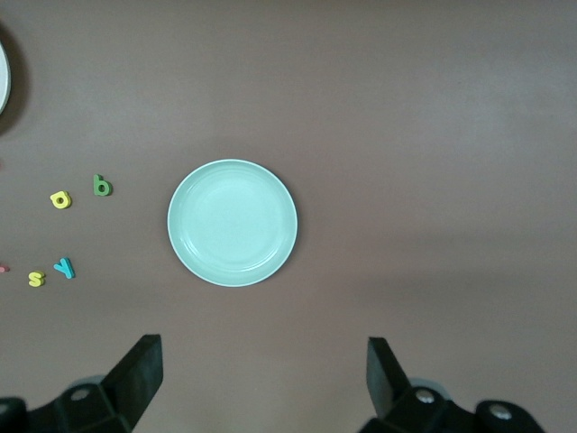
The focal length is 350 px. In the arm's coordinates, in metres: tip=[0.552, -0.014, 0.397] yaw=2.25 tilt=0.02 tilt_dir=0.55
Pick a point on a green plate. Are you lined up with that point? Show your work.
Green plate: pixel (232, 223)
Where the gripper would land: (282, 222)
Offset right in the picture ≈ -0.080 m
Offset up in the picture ≈ -0.001 m
Picture right, in the arm's axes = (cos(yaw), sin(yaw)) = (cos(2.25), sin(2.25)) = (-0.628, 0.778)
Picture up, in the arm's axes = (-sin(yaw), cos(yaw)) = (-0.778, -0.628)
Move = offset right × picture right + offset up × picture up = -0.080 × (-0.628, 0.778) + (-0.001) × (-0.778, -0.628) = (0.051, -0.062) m
Goal = tip + move = (0.552, -0.014) + (0.051, -0.062) = (0.603, -0.076) m
Distance to move = √(0.051² + (-0.062)²) = 0.080 m
Lined up (within 0.02 m)? 0.080 ≥ 0.02, so no
